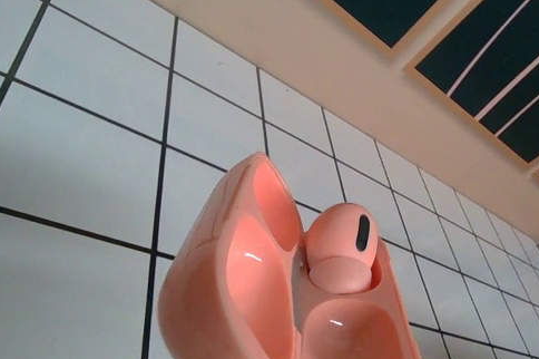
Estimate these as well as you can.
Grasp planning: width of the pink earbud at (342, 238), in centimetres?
My estimate is 1.4 cm.
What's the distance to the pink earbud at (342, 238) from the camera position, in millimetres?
It's about 87 mm away.
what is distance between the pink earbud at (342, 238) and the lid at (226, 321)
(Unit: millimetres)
I get 35 mm.
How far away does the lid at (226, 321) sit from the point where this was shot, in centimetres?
5.6 cm from the camera.
